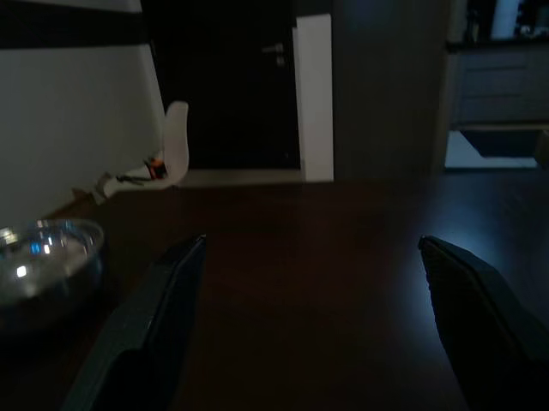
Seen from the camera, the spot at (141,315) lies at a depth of 2.8in.
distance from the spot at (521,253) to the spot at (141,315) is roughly 16.4in
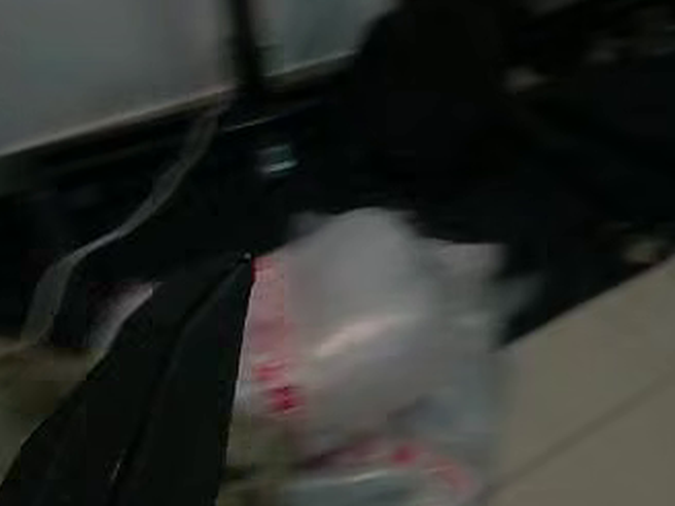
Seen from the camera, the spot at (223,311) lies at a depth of 4.1in.
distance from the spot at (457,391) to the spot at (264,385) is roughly 8.9in
